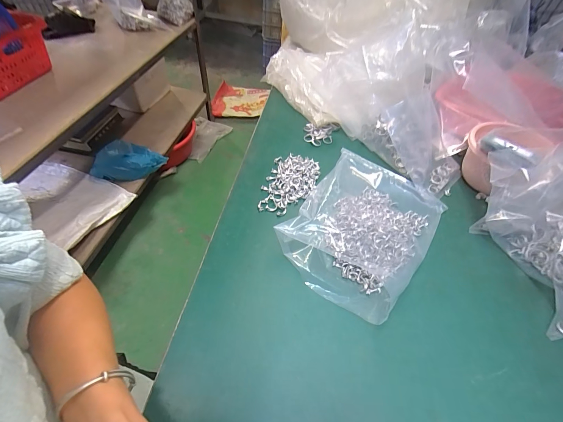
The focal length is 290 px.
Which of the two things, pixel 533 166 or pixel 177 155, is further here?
pixel 177 155

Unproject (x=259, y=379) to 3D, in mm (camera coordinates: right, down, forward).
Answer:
(-26, 194, 324)

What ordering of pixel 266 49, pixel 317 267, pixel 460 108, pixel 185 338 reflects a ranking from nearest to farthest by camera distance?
1. pixel 185 338
2. pixel 317 267
3. pixel 460 108
4. pixel 266 49

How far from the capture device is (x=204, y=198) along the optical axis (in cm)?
138.5

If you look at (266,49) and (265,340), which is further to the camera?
(266,49)

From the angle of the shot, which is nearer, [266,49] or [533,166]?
[533,166]

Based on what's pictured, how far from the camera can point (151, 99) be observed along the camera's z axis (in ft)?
5.233

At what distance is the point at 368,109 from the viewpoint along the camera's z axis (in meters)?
0.645

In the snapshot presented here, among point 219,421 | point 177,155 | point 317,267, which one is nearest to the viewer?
point 219,421

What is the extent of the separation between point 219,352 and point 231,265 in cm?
11.7

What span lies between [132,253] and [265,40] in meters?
1.686

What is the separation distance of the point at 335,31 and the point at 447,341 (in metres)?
0.745

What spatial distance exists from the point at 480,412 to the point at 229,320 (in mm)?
310

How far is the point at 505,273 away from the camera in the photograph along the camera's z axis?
1.492 ft

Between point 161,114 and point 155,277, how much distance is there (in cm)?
89.5

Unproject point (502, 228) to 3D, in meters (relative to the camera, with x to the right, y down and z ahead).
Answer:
(0.370, 0.029, 0.487)

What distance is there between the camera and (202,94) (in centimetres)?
171.4

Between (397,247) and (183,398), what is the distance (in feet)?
1.146

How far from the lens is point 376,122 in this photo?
0.644m

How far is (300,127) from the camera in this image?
65.0cm

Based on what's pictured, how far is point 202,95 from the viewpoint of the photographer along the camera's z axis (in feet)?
5.581

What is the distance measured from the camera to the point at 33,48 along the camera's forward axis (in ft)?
3.059

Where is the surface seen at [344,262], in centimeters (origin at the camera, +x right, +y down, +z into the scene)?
(9.4, 7.7, 42.7)
